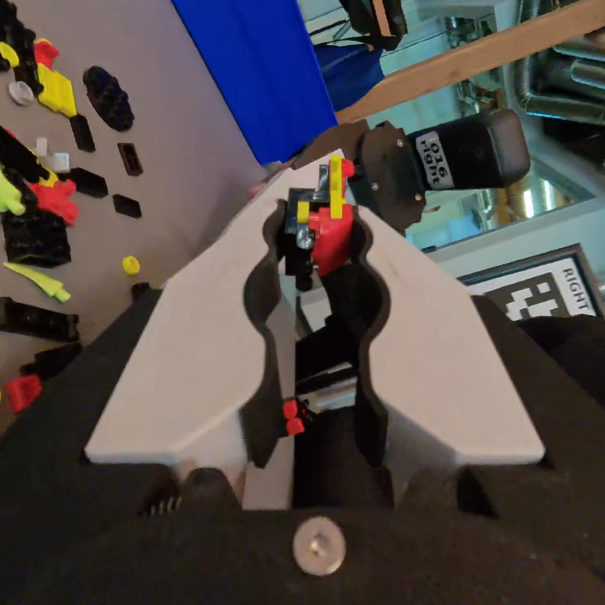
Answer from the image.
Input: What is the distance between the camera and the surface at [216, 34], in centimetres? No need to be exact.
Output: 38 centimetres
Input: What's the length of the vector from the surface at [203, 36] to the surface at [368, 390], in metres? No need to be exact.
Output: 0.41 metres
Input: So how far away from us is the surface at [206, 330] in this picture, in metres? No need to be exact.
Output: 0.09 metres
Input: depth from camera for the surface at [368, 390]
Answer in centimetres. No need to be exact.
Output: 8 centimetres
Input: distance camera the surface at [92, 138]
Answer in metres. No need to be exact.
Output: 0.18 metres
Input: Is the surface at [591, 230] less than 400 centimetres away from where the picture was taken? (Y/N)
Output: Y
